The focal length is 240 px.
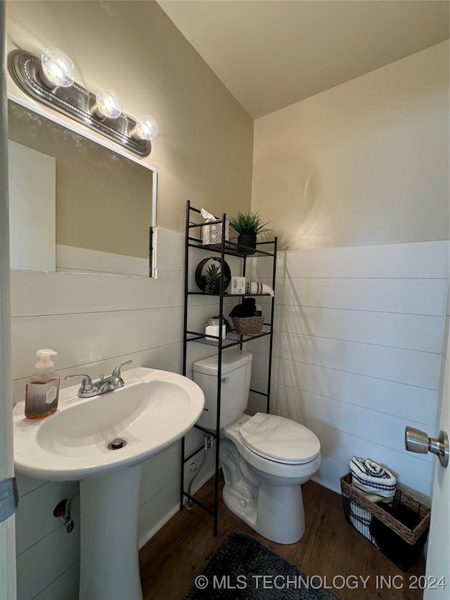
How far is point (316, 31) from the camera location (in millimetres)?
1235

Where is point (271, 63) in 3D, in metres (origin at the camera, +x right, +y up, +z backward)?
(0.27, 1.38, -1.42)

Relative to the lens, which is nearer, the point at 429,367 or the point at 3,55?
the point at 3,55

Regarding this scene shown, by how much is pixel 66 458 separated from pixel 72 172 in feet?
3.01

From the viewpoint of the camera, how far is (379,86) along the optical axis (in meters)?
1.41

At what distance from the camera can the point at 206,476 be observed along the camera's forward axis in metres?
1.58

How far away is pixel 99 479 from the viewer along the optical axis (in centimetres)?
76

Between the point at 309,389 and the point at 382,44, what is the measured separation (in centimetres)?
201

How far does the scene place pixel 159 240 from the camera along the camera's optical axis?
1.19m

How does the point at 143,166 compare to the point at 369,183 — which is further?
the point at 369,183

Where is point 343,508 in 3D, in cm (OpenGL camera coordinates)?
(69, -121, -141)

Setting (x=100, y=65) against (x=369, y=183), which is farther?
(x=369, y=183)

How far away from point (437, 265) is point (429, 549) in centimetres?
116

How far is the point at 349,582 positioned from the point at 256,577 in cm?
41

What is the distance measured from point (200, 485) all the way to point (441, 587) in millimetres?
1335

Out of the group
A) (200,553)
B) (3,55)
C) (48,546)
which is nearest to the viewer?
(3,55)

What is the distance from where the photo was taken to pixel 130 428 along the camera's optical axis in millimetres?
912

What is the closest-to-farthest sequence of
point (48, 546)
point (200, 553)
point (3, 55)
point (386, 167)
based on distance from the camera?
point (3, 55) → point (48, 546) → point (200, 553) → point (386, 167)

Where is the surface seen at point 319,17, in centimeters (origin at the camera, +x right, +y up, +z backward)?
(46, 137, -117)

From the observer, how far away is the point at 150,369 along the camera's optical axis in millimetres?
1102

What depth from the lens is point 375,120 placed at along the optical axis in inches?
55.6

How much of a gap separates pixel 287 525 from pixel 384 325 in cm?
116

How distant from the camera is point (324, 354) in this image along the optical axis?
5.16ft
